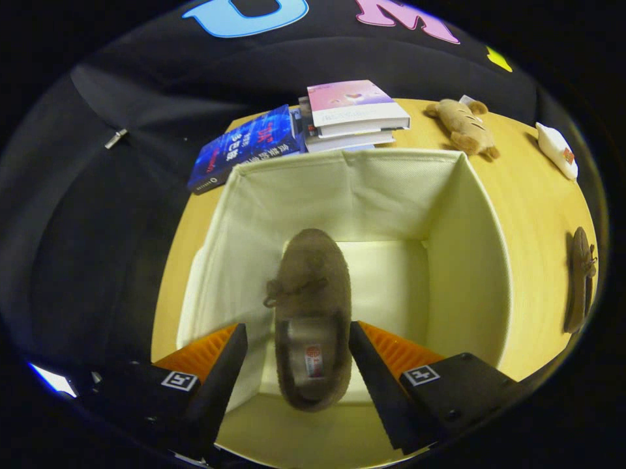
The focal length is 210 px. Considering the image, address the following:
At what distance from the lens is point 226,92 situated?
504mm

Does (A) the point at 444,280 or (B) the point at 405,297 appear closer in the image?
(A) the point at 444,280

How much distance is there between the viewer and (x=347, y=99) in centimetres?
32.8

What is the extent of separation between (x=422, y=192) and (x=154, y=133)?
0.907 metres

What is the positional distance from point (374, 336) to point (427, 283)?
162 mm

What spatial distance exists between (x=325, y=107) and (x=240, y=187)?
0.281 m

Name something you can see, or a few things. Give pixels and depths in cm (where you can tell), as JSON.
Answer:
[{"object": "open storage box", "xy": [465, 261], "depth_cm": 14.6}, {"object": "light wooden table", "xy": [533, 215]}, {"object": "blue book", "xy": [244, 148], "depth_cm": 37.6}, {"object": "brown suede moccasin", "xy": [311, 306]}, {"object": "tan plush toy", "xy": [465, 127]}]

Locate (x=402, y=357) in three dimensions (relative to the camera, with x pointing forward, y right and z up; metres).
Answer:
(0.085, 0.047, -0.071)

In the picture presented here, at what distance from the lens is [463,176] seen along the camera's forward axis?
5.38 inches

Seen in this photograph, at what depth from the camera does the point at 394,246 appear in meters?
0.269

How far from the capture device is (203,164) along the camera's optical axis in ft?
1.386

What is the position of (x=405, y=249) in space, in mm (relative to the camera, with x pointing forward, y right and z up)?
(263, 123, -22)

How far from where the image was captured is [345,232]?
0.861 ft

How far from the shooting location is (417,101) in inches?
17.20

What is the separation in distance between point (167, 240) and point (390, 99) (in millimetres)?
817

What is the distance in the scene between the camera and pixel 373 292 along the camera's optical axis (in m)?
0.251

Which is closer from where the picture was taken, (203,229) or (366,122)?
(366,122)

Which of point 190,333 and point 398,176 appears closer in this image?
point 190,333
